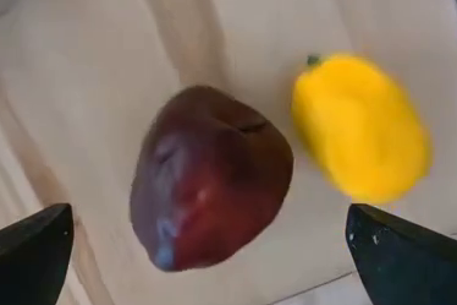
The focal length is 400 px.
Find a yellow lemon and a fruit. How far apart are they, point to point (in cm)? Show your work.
Yellow lemon: at (364, 134), depth ~ 15.4 cm
Fruit: at (215, 159), depth ~ 14.3 cm
Difference across the image ~ 6.0 cm
Depth difference = 15.4 - 14.3 = 1.1 cm
Distance = sqrt(difference across the image**2 + depth difference**2) = sqrt(6.0**2 + 1.1**2) = 6.1 cm
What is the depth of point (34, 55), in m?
0.197
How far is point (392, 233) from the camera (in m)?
0.087
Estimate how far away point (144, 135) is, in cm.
20.3
